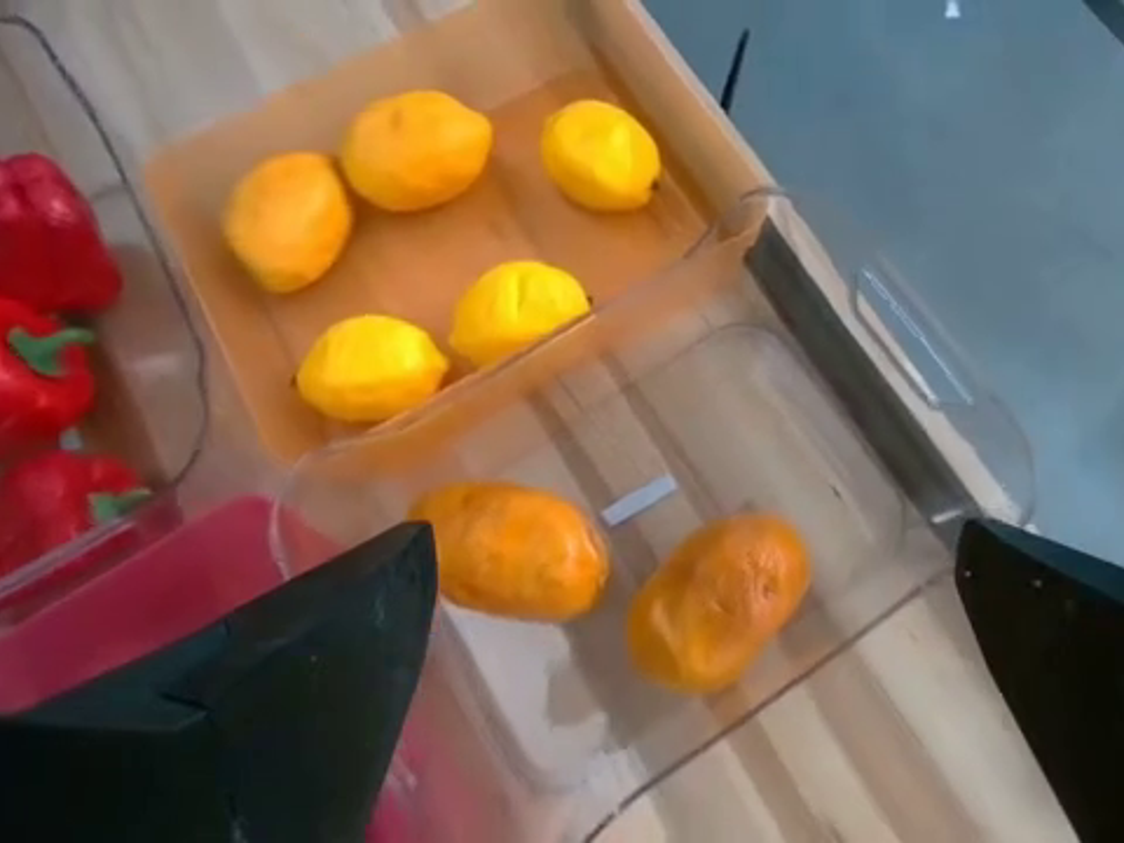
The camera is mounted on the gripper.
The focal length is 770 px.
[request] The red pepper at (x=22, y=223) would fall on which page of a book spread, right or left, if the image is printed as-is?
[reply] Left.
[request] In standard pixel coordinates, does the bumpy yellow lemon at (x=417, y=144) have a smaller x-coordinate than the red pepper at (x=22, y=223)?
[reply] No.
